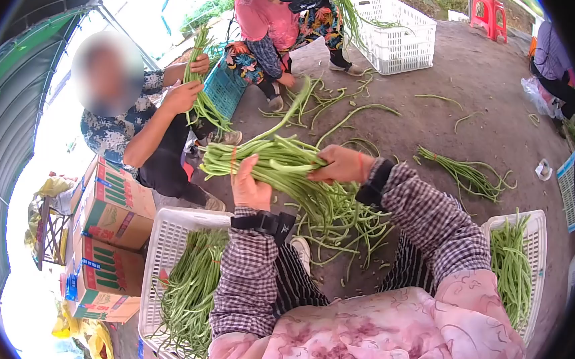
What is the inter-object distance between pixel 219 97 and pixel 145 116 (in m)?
0.49

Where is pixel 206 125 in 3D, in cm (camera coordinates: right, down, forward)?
(-42.6, -28.3, 99.6)

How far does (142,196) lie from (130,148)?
0.72 meters

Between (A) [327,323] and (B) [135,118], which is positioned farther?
(B) [135,118]

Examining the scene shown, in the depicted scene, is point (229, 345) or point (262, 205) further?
point (262, 205)

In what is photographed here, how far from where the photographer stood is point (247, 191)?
337 mm

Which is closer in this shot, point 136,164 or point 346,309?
point 346,309

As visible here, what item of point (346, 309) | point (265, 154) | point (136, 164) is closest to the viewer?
point (346, 309)

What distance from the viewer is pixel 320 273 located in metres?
0.70

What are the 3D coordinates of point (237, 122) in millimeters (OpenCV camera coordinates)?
(-298, -345, 1183)

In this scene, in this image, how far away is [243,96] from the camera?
1.25 metres

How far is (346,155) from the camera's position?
33.0 centimetres

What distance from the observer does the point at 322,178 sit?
36.0 cm

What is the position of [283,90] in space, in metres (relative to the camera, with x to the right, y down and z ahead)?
(-0.022, -0.512, 1.109)

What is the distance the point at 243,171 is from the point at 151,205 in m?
1.12

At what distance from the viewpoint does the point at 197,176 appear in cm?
111.0

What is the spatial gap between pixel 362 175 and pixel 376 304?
216mm

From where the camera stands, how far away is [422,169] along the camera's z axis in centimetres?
70.5

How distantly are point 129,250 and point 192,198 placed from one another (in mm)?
753

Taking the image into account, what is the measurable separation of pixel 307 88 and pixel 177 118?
71.8 centimetres

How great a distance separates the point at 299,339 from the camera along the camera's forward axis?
8.98 inches

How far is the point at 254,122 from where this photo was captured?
44.36 inches

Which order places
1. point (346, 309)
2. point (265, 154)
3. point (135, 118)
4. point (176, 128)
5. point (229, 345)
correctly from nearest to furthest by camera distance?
point (229, 345)
point (346, 309)
point (265, 154)
point (135, 118)
point (176, 128)
